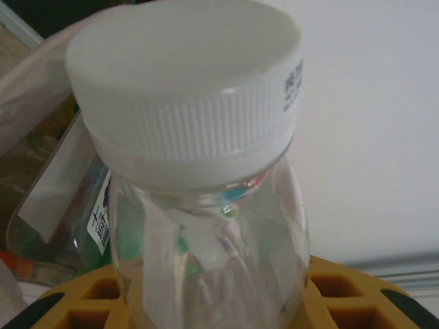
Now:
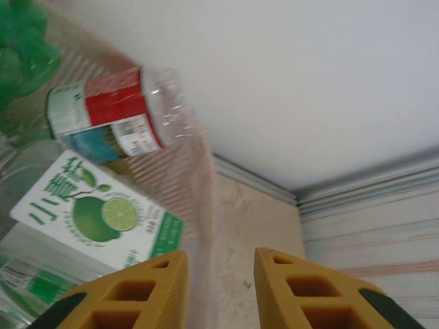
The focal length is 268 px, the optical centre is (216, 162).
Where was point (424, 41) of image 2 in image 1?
[437, 150]
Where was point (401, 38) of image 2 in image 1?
[419, 144]
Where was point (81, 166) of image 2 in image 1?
moved
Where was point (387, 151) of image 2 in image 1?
[399, 244]
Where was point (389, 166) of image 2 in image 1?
[399, 261]
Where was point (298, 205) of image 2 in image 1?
hidden
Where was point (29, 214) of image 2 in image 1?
moved
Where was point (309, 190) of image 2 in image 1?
hidden
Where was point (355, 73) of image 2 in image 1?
[378, 165]
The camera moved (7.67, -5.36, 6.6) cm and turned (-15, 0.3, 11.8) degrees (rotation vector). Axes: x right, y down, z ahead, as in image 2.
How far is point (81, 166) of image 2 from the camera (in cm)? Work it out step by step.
Same point in image 1: it moved, so can't triangulate
Estimated depth ≈ 16.4 cm
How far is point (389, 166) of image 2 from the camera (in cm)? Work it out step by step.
Same point in image 1: (399, 261)
Lens distortion: small
With the camera's turn undone = (399, 261) rotated by (15, -0.3, -11.8) degrees = (398, 150)
Shift in y = 150 - 166 = -16 px
Pixels from centre = 150 - 162 = -12 px
Depth = (focal length · move down - pixels from centre · move ahead) / shift = (268 · (-5.36) - (-12) · 6.6) / (-16) = (-1436.48 - (-79.2)) / (-16) = -1357.28 / (-16) = 84.8 cm
